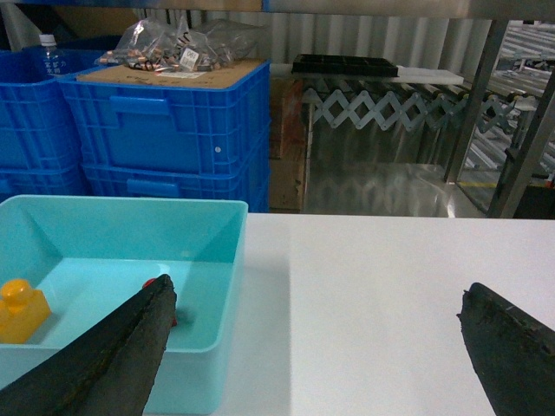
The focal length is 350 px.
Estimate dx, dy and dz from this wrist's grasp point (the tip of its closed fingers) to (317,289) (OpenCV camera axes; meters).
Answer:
(0.039, 0.076, 0.374)

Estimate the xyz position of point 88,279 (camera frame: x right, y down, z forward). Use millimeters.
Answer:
(-263, 85, 470)

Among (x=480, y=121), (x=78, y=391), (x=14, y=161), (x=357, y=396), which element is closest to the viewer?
(x=78, y=391)

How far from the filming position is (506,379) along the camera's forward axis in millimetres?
80

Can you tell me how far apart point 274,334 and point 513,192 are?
3.035 ft

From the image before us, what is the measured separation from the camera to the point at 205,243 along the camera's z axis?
0.488 meters

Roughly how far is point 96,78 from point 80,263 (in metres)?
0.358

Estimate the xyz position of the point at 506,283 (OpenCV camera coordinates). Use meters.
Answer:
(0.326, 0.098, 0.504)

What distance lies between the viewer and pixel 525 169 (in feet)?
3.178

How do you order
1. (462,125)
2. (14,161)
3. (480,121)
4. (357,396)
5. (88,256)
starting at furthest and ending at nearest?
(480,121) > (462,125) > (14,161) > (88,256) > (357,396)

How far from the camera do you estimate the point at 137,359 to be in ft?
0.253

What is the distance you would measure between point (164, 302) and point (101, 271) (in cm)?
45.5

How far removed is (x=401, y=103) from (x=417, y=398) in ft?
4.443

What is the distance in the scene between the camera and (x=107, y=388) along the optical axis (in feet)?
0.220

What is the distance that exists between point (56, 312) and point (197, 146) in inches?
13.49

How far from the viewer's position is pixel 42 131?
619 millimetres

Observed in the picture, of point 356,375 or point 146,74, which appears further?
point 146,74

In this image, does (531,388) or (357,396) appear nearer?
(531,388)

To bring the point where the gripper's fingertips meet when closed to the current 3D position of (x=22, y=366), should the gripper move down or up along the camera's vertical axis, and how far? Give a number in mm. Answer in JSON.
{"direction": "down", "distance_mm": 94}

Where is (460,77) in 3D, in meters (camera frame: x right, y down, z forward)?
(0.824, -0.643, 1.596)

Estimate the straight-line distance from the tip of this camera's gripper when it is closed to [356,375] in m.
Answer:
0.311

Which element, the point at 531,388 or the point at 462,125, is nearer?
the point at 531,388

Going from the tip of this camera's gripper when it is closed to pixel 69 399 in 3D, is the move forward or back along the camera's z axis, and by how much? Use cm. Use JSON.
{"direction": "back", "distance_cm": 4.0}

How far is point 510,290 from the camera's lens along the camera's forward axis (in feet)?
1.609

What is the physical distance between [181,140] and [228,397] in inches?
17.62

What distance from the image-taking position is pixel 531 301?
0.474 meters

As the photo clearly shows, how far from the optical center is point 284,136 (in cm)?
104.5
